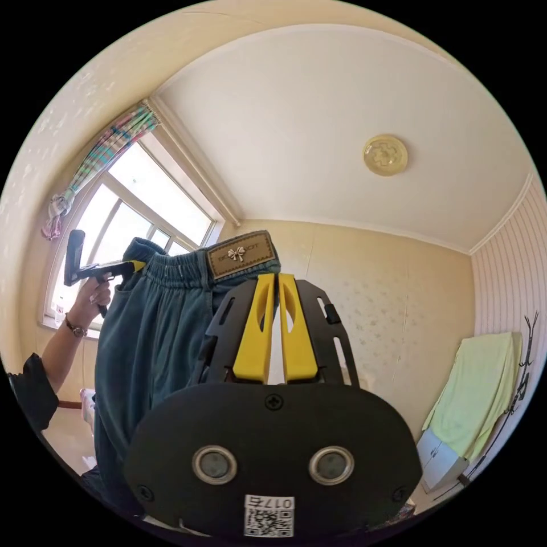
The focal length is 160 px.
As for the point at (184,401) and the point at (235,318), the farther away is the point at (235,318).
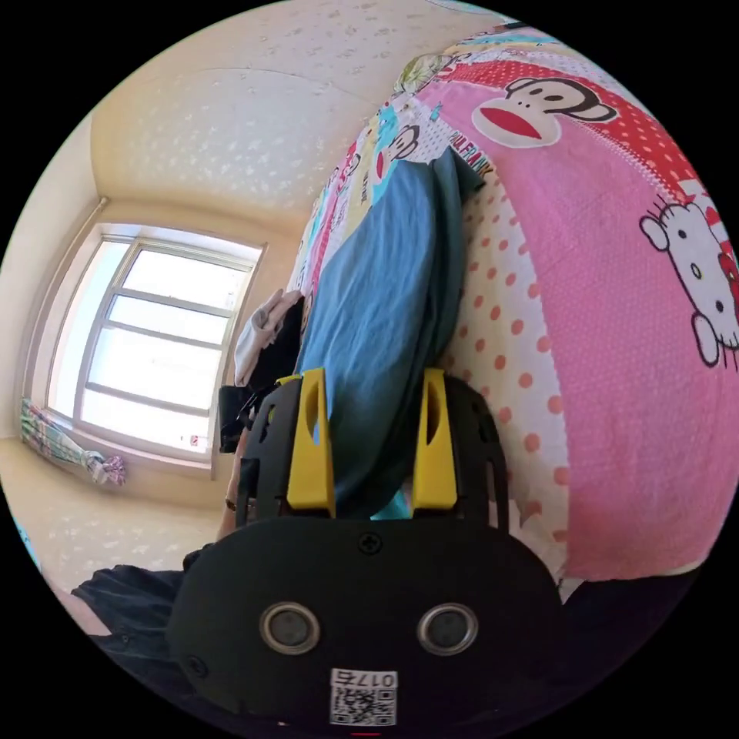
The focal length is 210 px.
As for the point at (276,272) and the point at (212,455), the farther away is the point at (276,272).
